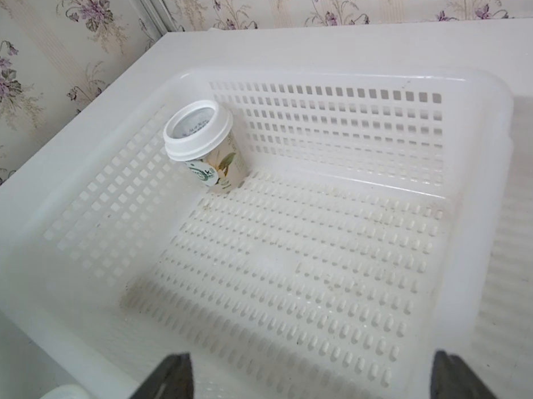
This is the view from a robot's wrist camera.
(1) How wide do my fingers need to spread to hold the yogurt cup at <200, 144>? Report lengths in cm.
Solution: roughly 6.7 cm
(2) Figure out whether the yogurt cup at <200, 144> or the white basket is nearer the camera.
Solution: the white basket
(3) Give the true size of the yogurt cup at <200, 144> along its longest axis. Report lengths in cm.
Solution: roughly 9.7 cm
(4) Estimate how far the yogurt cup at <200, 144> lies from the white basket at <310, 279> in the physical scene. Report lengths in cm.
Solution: roughly 16.0 cm
